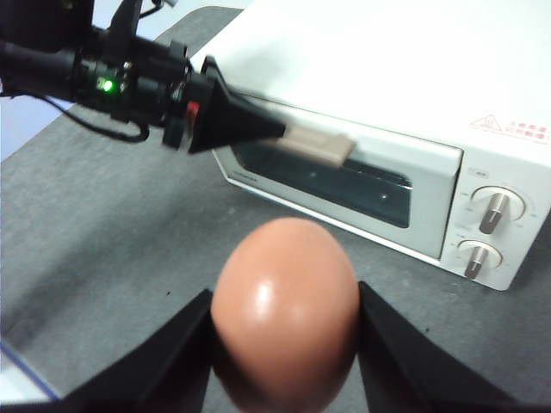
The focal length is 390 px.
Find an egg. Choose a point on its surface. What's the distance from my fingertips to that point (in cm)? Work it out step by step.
Where the fingertips would meet: pixel (285, 298), depth ≈ 12.3 cm
Egg: pixel (286, 305), depth ≈ 9.6 cm
Forward = object depth - fingertip depth = 9.6 - 12.3 = -2.7 cm
Right of the fingertips ≈ 0.0 cm
Down from the fingertips ≈ -0.5 cm
Distance = sqrt(forward^2 + right^2 + down^2) = sqrt((-2.7)^2 + 0.0^2 + (-0.5)^2) = 2.7 cm
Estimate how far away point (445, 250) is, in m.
0.382
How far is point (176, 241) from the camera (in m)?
0.536
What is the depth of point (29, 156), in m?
0.733
